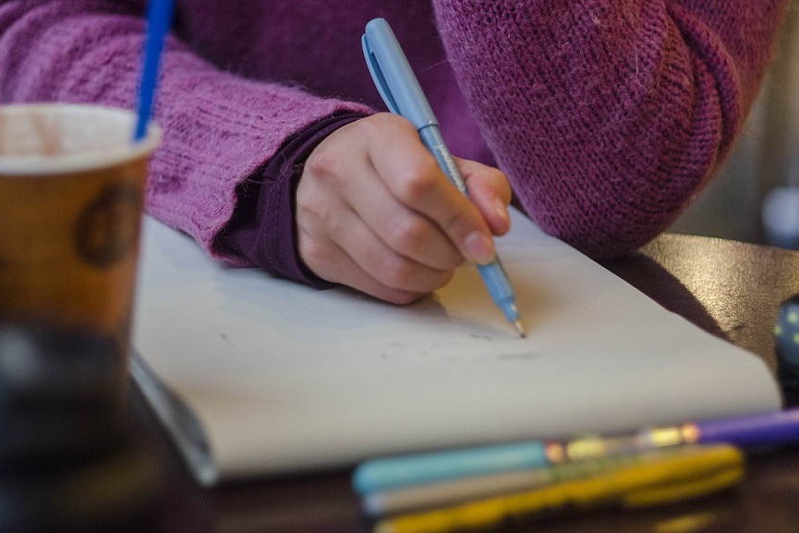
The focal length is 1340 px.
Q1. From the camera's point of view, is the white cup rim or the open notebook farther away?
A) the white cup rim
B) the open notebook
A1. B

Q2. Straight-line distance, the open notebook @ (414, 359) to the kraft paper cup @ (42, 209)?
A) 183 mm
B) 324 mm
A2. A

